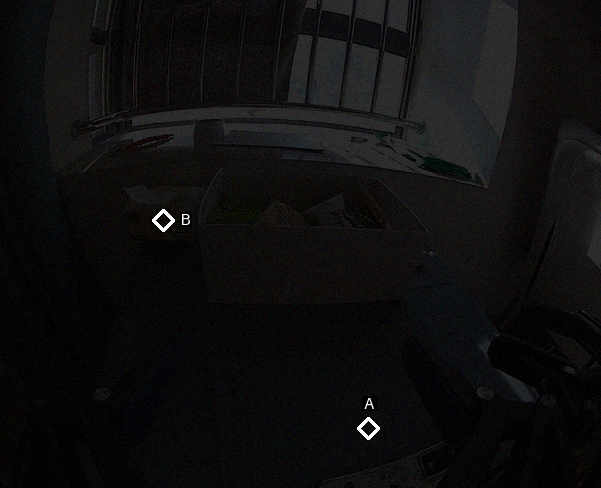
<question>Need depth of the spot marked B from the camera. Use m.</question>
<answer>0.406 meters.</answer>
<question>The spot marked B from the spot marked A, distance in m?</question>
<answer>0.424 meters.</answer>
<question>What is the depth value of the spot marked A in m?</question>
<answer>0.210 meters.</answer>
